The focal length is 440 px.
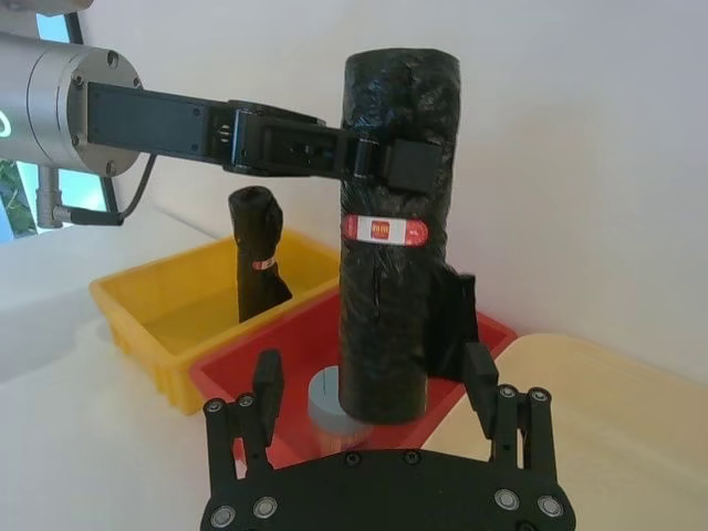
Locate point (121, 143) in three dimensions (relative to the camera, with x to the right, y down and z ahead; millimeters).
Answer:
(-96, -50, 177)

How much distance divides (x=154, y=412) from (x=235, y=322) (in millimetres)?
138

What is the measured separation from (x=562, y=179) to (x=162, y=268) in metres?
0.41

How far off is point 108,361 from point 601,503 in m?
0.46

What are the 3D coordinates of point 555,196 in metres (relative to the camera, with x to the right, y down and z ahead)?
(0.169, -0.058, 0.365)

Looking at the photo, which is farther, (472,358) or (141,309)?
(141,309)

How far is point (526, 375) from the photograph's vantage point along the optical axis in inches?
15.92

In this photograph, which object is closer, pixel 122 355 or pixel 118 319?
pixel 118 319

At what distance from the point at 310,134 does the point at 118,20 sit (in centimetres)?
73.2

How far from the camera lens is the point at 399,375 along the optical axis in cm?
18.2

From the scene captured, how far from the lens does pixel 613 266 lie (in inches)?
14.05

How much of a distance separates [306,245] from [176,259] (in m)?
0.15

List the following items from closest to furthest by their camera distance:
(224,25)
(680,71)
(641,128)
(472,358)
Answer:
(472,358), (680,71), (641,128), (224,25)

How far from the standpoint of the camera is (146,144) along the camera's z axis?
0.575 feet

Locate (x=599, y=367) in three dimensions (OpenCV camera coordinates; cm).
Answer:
(21.3, 9.0, 37.8)

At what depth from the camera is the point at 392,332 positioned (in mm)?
176

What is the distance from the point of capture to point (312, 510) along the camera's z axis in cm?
9.8

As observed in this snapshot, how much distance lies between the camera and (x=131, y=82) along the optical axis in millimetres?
207

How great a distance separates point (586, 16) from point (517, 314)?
0.841 ft

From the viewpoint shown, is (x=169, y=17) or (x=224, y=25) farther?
(x=169, y=17)

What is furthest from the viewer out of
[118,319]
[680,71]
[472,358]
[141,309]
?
[141,309]

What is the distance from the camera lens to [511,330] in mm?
407

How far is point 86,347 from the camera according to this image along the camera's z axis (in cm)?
45.6
